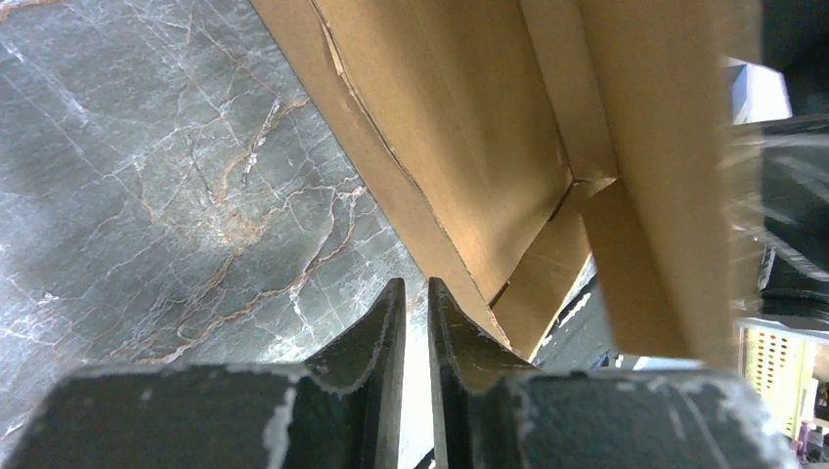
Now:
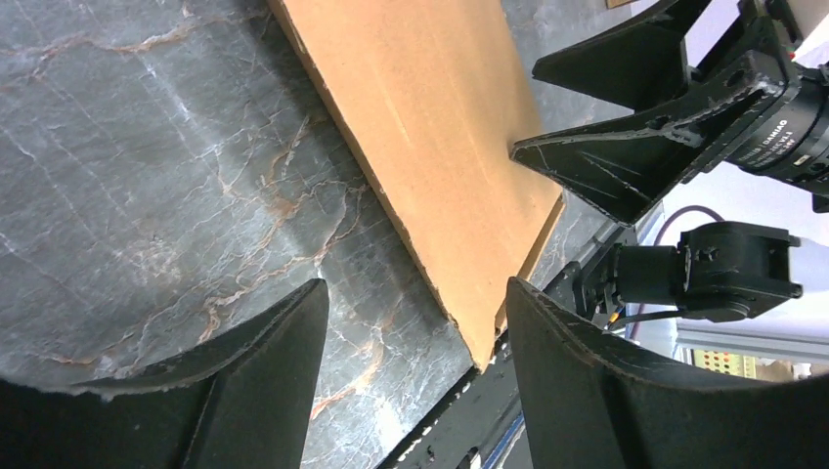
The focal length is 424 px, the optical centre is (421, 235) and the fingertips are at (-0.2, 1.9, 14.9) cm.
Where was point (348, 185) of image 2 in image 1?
[338, 189]
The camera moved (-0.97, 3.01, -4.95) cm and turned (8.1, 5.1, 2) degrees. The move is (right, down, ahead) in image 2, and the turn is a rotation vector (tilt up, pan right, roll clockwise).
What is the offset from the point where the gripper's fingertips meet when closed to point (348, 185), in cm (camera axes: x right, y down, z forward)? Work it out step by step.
Same point in image 1: (338, 189)
Lens distortion: small
With the camera's turn undone = (338, 189) rotated by (-8.1, -5.1, -2) degrees = (298, 252)
Disparity in y = 252 - 185 = 67 px
Pixels from centre = 252 - 235 = 17 px
Depth = (focal length × move down - pixels from centre × move ahead) / disparity = (424 × 3.01 - 17 × (-4.95)) / 67 = (1276.24 - (-84.15)) / 67 = 1360.39 / 67 = 20.3 cm
Right of the camera = (x - centre x) × depth / focal length = (348 - 421) × 20.3 / 424 = -3.5 cm
Down from the camera = (y - centre y) × depth / focal length = (185 - 235) × 20.3 / 424 = -2.4 cm
Offset = (right, down, depth) - fingertips = (-3.5, -2.4, 20.3) - (-0.2, 1.9, 14.9) = (-3.3, -4.3, 5.4) cm
Between the fingers? no
